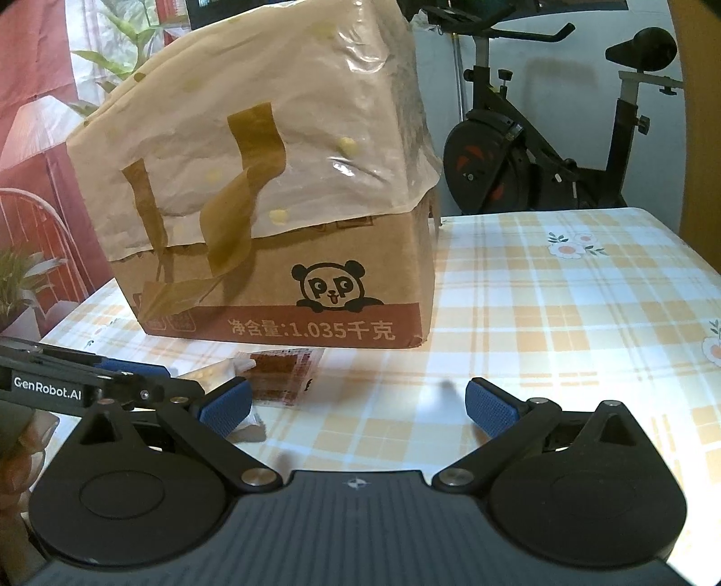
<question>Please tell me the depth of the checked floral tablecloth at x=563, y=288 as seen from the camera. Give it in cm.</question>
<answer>22.3 cm.</answer>
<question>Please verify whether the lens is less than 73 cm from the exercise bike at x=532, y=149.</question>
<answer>no</answer>
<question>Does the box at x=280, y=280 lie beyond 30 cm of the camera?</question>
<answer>no</answer>
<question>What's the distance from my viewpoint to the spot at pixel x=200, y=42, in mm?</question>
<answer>Somewhere near 130 mm.</answer>
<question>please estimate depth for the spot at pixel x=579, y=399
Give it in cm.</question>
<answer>I'd estimate 14.1 cm.</answer>
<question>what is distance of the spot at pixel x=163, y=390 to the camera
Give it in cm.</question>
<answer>That's 14.2 cm.</answer>
